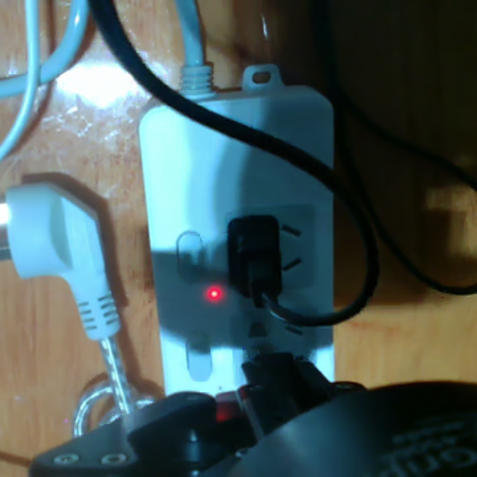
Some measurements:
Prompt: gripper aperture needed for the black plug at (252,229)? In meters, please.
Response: 0.019 m

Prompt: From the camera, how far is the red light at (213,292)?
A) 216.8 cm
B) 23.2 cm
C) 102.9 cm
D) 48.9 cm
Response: B

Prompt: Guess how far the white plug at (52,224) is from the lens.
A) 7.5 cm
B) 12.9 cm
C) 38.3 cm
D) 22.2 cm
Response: D

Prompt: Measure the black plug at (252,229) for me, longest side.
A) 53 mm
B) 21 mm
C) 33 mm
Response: C

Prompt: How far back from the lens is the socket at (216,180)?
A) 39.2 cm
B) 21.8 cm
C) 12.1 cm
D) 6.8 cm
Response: B

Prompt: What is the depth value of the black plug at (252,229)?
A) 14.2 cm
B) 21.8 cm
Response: B

